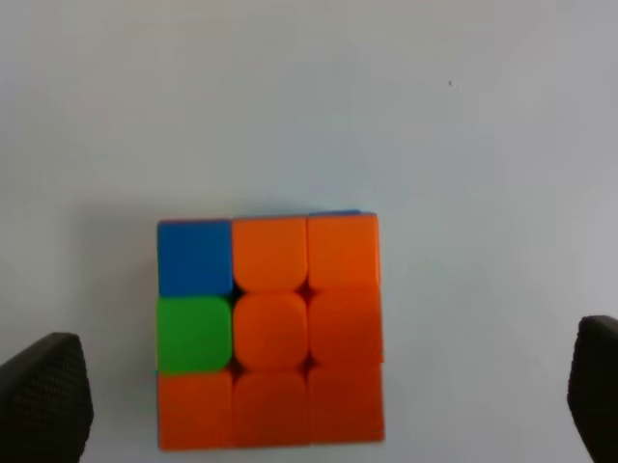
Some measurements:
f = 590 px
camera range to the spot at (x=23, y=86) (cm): 19.4
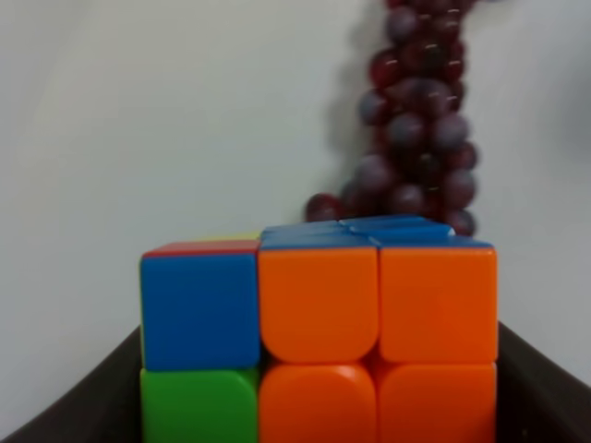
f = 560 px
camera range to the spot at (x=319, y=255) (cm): 8.4
